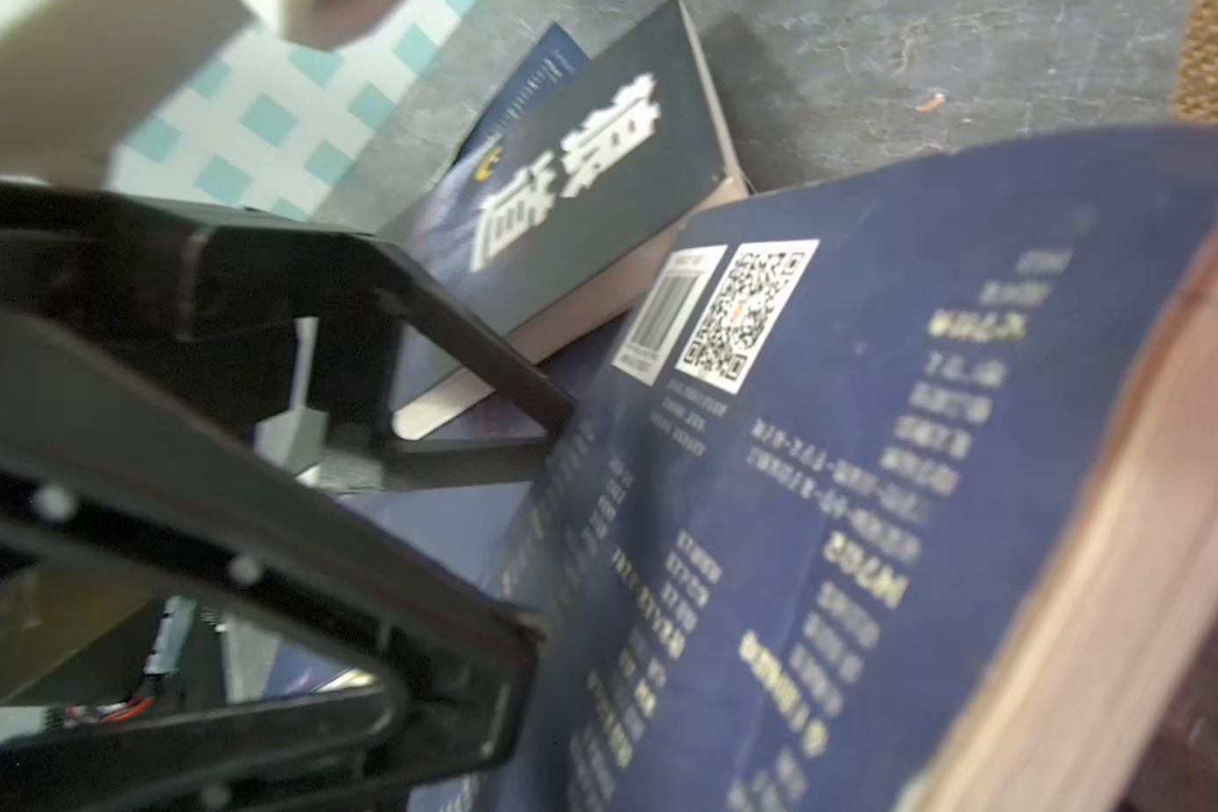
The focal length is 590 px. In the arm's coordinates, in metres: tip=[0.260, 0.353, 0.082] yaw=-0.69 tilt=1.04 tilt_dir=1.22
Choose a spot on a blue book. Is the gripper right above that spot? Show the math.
Blue book: at (962, 398)
Going straight down, the gripper lands at: (698, 743)
Error right in the picture ≈ 0.050 m
Error up in the picture ≈ 0.030 m
Picture right, in the arm's axes = (cos(yaw), sin(yaw)) = (cos(-0.69), sin(-0.69)) = (0.771, -0.637)
Picture up, in the arm's axes = (-sin(yaw), cos(yaw)) = (0.637, 0.771)
Move = error right × picture right + error up × picture up = 0.050 × (0.771, -0.637) + 0.030 × (0.637, 0.771) = (0.058, -0.009) m
New position = tip + move = (0.260, 0.353) + (0.058, -0.009) = (0.318, 0.344) m
Length of the move = √(0.058² + (-0.009)²) = 0.059 m
Lined up (within 0.02 m)? 0.059 ≥ 0.02, so no
